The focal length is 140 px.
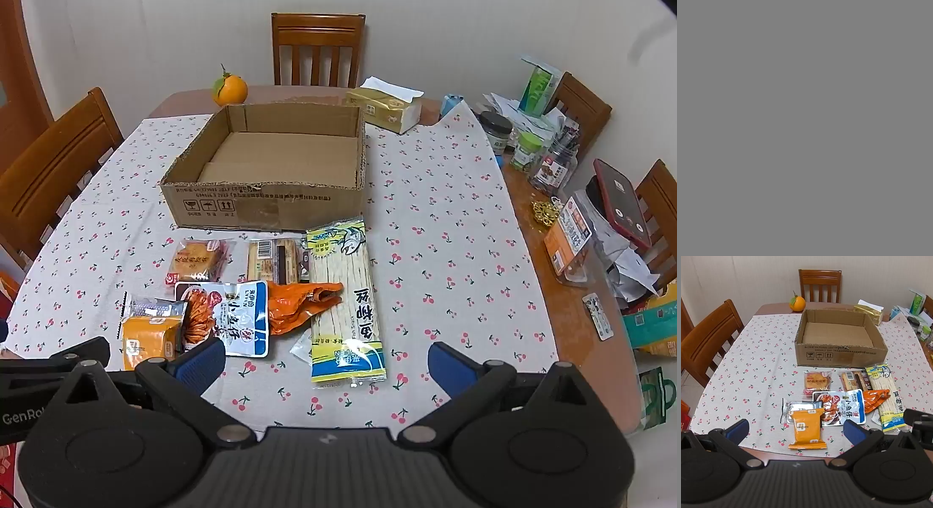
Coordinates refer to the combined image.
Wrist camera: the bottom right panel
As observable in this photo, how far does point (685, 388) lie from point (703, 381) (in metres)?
1.45

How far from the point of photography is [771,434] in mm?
283

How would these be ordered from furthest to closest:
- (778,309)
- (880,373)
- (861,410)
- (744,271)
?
(744,271) > (778,309) > (880,373) > (861,410)

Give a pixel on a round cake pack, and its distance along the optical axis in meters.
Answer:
[817, 381], 0.345 meters

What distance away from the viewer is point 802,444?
0.26 m

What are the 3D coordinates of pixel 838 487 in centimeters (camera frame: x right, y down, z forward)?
(1.3, 4.0, 4.4)

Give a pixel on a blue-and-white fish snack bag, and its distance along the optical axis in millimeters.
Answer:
[841, 409], 298 millimeters

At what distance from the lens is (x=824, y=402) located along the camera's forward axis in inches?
12.35

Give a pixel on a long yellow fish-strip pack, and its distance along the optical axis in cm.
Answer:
(891, 405), 28.6 cm

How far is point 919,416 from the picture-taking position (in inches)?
4.42

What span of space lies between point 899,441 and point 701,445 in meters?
0.12

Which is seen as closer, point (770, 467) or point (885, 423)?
point (770, 467)

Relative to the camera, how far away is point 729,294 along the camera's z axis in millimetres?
1221

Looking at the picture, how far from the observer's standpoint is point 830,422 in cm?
29.6

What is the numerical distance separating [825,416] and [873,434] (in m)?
0.22

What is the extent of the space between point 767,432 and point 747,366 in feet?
0.73

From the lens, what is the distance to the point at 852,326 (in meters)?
0.53

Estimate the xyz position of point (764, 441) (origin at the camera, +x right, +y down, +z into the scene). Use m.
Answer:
(-0.088, 0.125, 0.273)

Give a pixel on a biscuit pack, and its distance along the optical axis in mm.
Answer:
[854,379], 351 mm

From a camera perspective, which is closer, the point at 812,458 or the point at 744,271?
the point at 812,458

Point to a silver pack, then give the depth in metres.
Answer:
[798,409], 0.300 metres

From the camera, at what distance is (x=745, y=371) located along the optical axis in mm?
401

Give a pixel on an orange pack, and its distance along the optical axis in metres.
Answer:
(808, 428), 0.259 metres
